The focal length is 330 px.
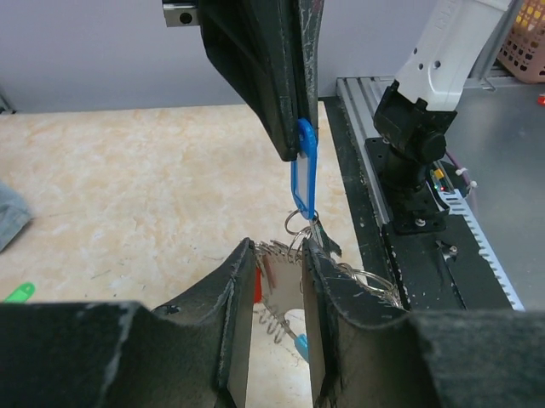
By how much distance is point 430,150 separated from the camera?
0.397 m

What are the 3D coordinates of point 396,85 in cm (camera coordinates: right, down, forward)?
(14.3, -14.3, 39.6)

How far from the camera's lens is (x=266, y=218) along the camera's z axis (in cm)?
47.2

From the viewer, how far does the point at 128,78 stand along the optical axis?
2.257ft

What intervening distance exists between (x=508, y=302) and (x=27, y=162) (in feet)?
2.415

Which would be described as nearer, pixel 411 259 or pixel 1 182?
pixel 411 259

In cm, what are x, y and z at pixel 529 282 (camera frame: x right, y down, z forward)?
(30.3, 9.4, 39.5)

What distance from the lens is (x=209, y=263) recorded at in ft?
1.392

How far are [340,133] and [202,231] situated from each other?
32.0 cm

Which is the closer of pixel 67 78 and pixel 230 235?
pixel 230 235

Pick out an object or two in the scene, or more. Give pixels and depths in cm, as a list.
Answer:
- silvery keys [280, 276]: 17.3 cm

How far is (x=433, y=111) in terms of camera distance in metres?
0.374

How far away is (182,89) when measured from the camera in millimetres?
713

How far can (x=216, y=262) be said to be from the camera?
1.398 feet

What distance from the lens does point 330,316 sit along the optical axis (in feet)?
0.236

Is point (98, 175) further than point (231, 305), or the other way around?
point (98, 175)

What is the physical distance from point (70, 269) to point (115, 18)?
0.462 metres

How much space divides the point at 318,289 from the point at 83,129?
0.668 metres
